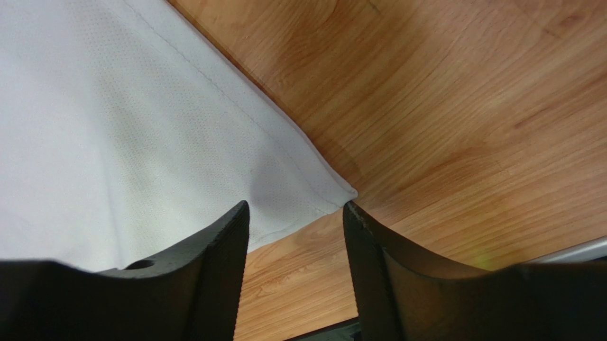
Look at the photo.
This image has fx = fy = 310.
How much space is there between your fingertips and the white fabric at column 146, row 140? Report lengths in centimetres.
8.1 centimetres.

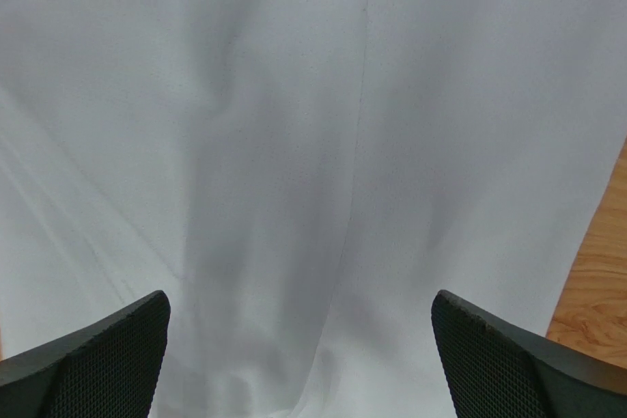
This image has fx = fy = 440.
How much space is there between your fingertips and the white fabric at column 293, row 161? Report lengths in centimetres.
4.7 centimetres.

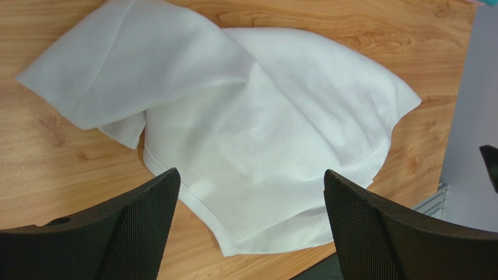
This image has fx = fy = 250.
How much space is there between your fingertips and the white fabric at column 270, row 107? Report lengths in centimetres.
12.8 centimetres.

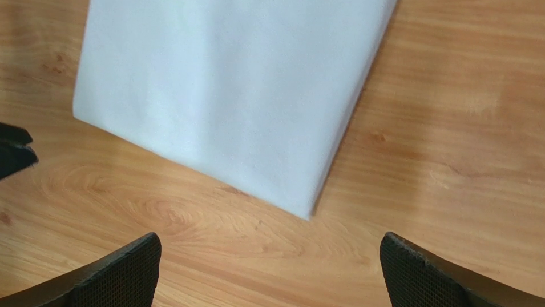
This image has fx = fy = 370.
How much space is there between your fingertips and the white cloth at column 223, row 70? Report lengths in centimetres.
15.8 centimetres.

